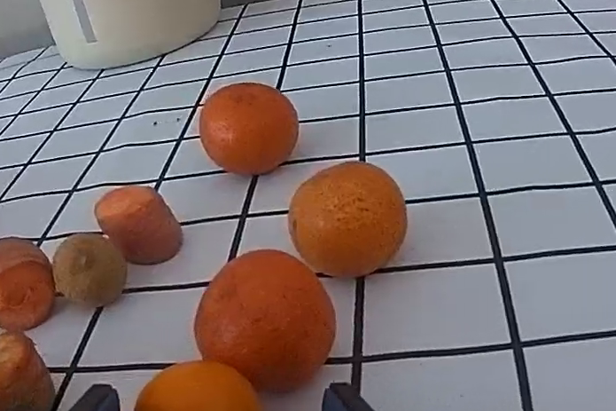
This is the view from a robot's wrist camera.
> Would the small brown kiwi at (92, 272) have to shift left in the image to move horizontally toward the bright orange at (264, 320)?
no
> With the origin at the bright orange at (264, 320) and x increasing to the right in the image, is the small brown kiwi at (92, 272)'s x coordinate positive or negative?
negative
